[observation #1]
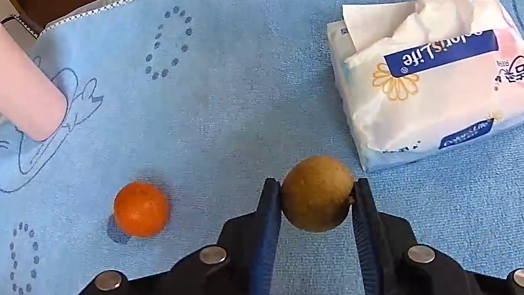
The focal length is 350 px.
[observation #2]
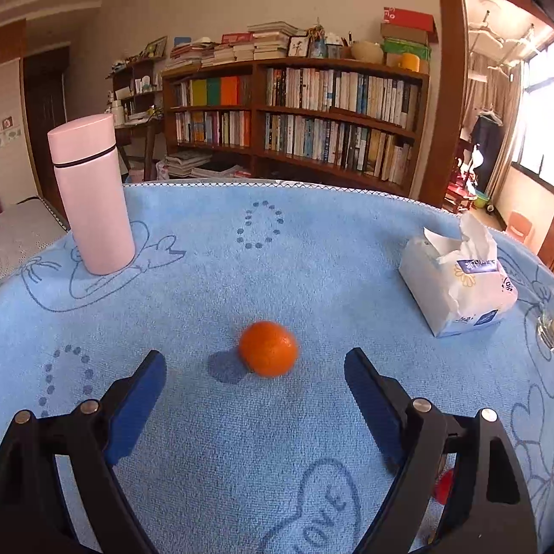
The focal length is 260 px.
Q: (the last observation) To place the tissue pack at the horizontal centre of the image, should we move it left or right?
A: Left.
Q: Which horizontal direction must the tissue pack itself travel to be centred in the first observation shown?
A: Left.
